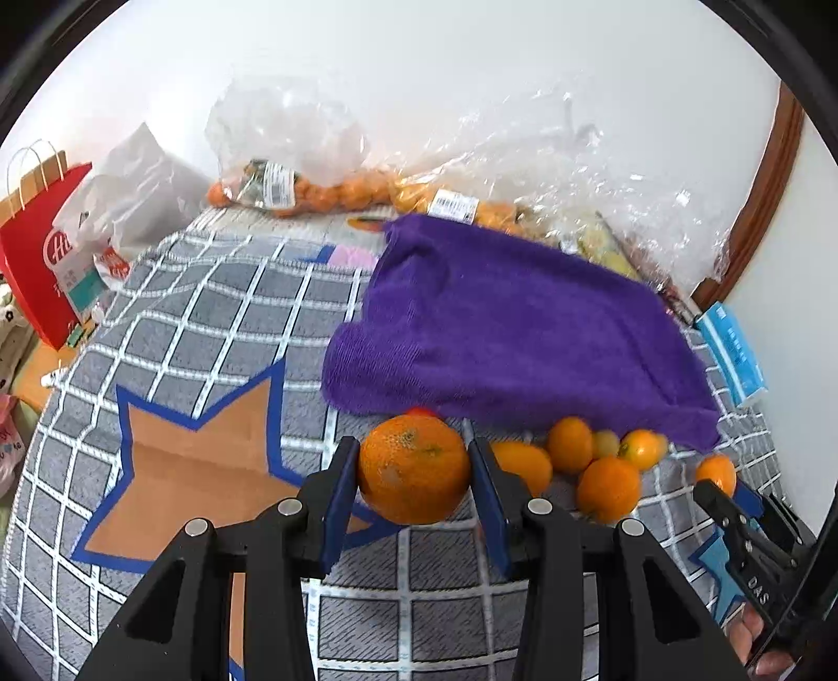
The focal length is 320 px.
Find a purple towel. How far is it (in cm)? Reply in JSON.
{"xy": [514, 325], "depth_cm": 26.8}
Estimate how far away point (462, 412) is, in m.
0.191
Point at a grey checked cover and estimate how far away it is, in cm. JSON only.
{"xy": [220, 315], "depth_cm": 21.0}
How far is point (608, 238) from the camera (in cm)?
36.2
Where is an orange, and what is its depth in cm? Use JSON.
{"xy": [414, 469], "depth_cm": 9.9}
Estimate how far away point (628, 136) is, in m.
0.324
